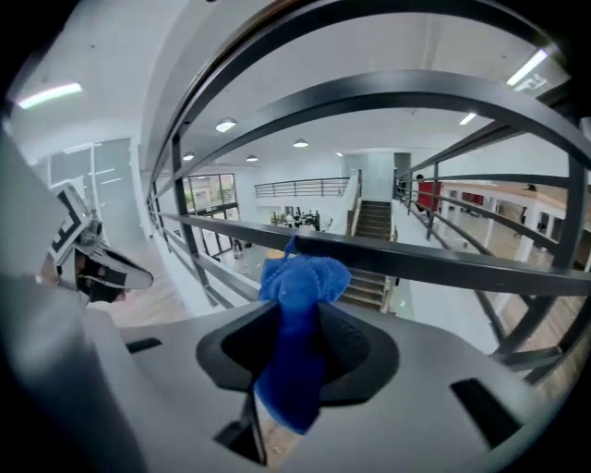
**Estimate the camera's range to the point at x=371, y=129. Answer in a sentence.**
Its depth is about 4.28 meters.

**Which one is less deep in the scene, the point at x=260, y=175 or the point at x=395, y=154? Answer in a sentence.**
The closer one is the point at x=395, y=154.

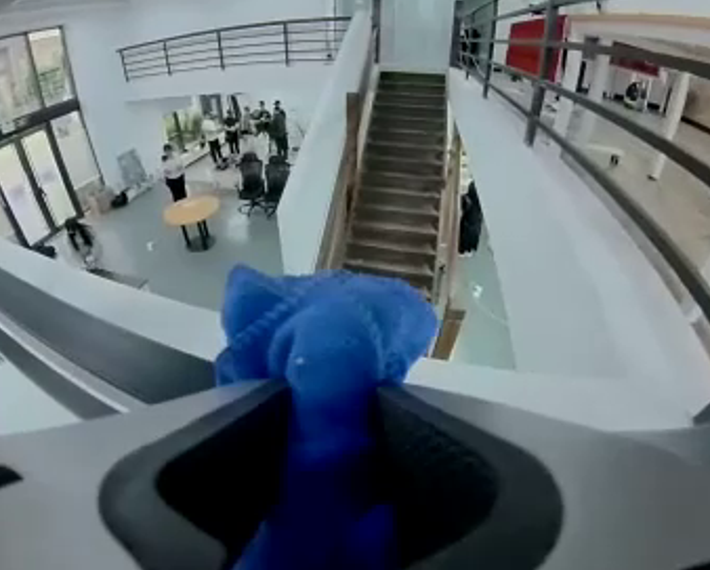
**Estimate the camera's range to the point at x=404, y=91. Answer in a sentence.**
Its depth is about 4.67 meters.

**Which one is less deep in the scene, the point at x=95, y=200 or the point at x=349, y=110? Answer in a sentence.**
The closer one is the point at x=349, y=110.

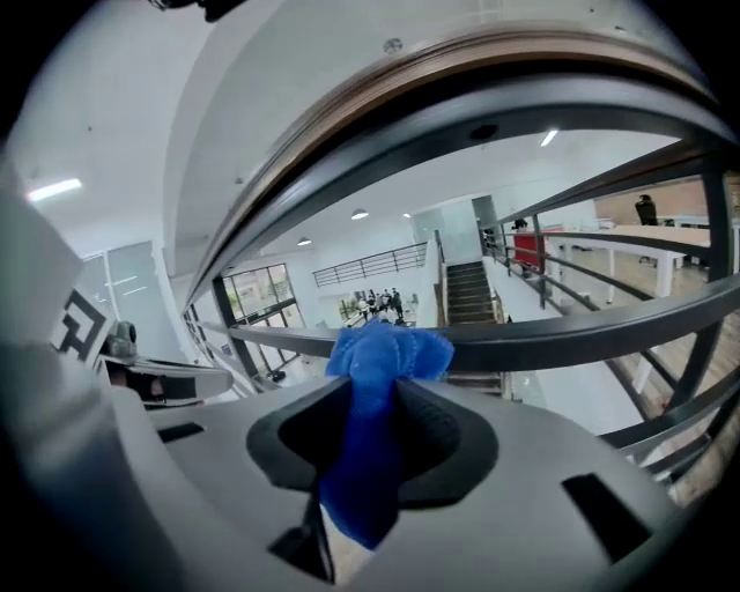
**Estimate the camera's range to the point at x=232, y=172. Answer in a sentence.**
Its depth is about 2.71 meters.

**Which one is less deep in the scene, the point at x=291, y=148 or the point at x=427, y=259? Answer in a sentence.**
The closer one is the point at x=291, y=148.

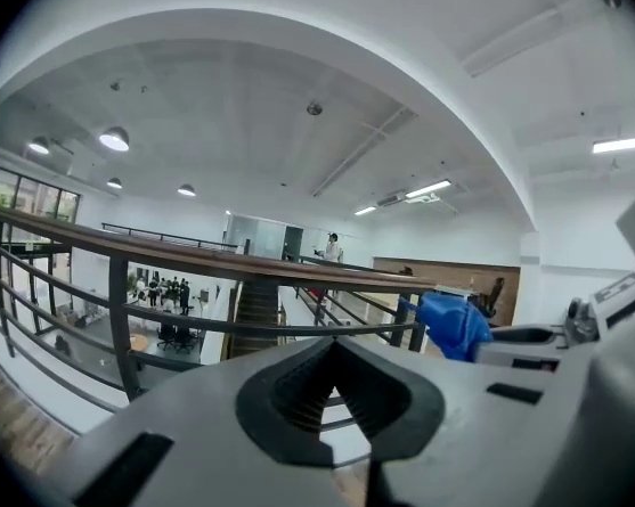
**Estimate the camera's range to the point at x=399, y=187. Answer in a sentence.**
Its depth is about 4.49 meters.

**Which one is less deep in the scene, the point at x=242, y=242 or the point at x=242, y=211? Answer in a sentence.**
The closer one is the point at x=242, y=211.

